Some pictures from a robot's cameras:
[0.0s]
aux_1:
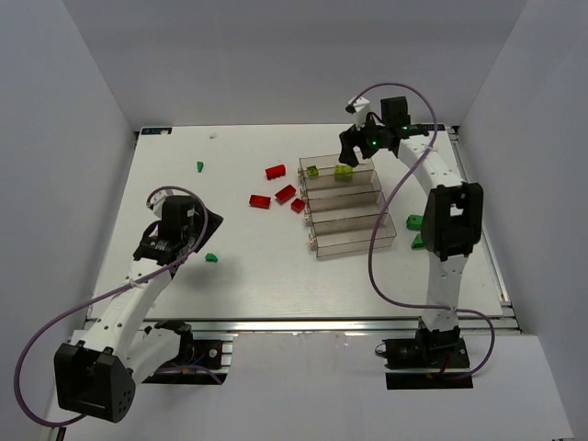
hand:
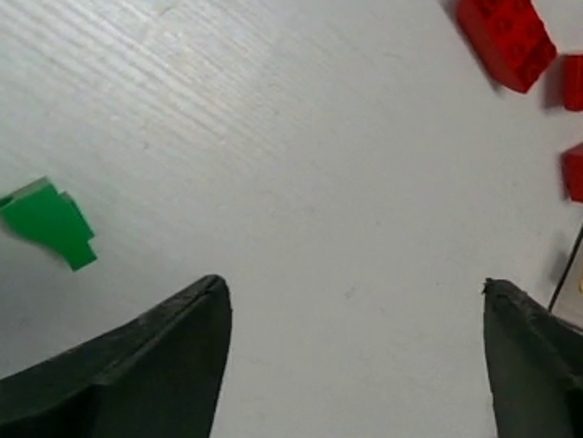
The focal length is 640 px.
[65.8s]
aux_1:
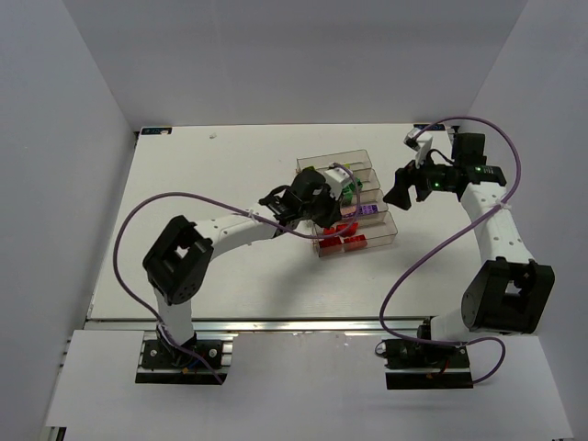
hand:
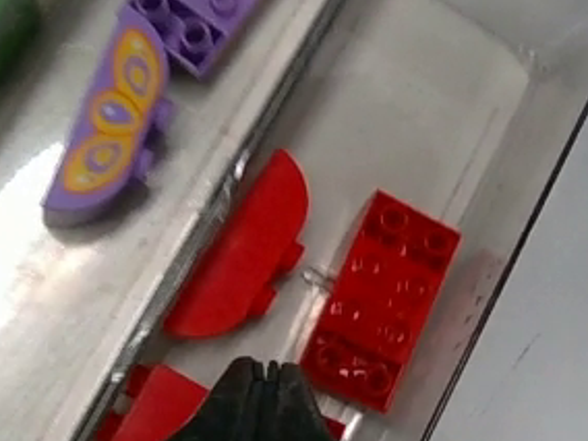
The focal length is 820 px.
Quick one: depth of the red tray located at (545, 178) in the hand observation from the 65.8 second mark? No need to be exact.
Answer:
23 cm
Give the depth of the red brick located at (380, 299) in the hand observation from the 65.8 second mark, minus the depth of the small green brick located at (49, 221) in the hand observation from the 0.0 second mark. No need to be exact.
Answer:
3 cm
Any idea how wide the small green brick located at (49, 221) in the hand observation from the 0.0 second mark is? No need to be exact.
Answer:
2 cm
